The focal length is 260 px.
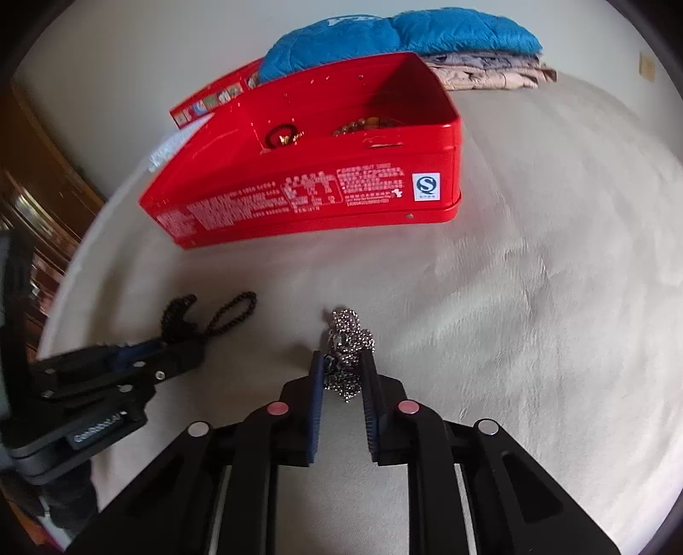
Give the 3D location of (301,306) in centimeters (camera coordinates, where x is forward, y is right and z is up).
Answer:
(15.2, -2.3, -0.9)

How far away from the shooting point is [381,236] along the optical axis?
162 mm

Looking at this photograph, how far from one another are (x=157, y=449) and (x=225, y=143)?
335 millimetres

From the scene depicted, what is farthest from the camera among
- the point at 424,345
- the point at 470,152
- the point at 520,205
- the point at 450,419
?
the point at 470,152

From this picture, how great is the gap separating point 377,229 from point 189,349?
0.142 m

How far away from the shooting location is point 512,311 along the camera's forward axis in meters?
0.116

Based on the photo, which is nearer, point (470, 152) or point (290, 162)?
point (290, 162)

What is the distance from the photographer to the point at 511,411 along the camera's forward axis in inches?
3.69

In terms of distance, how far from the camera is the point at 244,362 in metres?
0.144

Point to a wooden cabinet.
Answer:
[39, 183]

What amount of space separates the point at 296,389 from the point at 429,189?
0.123 metres

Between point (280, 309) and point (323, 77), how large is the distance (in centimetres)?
29.5

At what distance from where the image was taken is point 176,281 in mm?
200

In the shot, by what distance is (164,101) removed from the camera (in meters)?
0.578

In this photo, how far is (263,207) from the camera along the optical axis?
163mm

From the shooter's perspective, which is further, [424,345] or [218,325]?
[218,325]

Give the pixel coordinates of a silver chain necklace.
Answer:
(347, 341)

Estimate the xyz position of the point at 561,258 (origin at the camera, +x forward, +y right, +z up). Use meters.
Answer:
(0.119, 0.136, 0.020)

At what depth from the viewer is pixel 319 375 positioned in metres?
0.104
